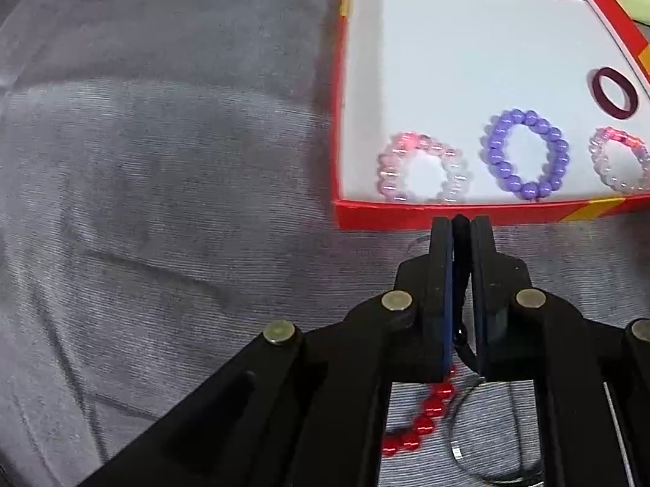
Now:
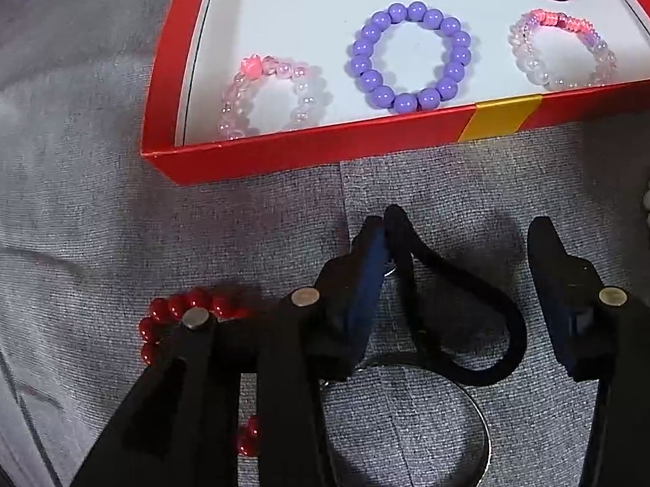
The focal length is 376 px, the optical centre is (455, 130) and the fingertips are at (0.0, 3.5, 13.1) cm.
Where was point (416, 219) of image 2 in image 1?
[534, 272]
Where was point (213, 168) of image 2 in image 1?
[384, 223]
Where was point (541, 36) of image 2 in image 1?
[609, 148]
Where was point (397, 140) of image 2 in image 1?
[523, 217]
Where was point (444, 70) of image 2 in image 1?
[551, 168]
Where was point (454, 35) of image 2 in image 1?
[557, 141]
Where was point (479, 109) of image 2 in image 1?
[587, 204]
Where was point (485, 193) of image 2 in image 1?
[577, 258]
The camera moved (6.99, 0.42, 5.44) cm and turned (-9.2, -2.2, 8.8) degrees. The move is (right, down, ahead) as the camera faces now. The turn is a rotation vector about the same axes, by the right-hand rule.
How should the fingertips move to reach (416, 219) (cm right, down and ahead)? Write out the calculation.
In image 1: (534, 272)
Lens distortion: small
Corrected for the turn = (534, 272) rotated by (9.2, 2.2, -8.8) degrees = (561, 194)
Shift in x = 561 − 416 = 145 px
Pixels from centre = 561 − 455 = 106 px
Depth = (focal length × move right − pixels from centre × move ahead) / shift = (376 × 6.99 − 106 × 5.44) / 145 = (2628.24 − 576.64) / 145 = 2051.6 / 145 = 14.1 cm
Right of the camera = (x − centre x) × depth / focal length = (416 − 455) × 14.1 / 376 = -1.5 cm
Down from the camera = (y − centre y) × depth / focal length = (219 − 130) × 14.1 / 376 = 3.3 cm
Offset = (right, down, depth) − fingertips = (-1.5, 3.3, 14.1) − (0.0, 3.5, 13.1) = (-1.5, -0.2, 1.0) cm
Would the fingertips close on that exact spot? maybe
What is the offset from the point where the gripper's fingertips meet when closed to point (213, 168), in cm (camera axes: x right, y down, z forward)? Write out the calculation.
In image 1: (384, 223)
Lens distortion: too large to triangulate
Depth by eye ≈ 11.7 cm
Right of the camera ≈ -8.9 cm
Down from the camera ≈ 1.4 cm
Offset = (right, down, depth) − fingertips = (-8.9, 1.4, 11.7) − (0.0, 3.5, 13.1) = (-8.9, -2.1, -1.4) cm
Would the fingertips close on that exact spot? no
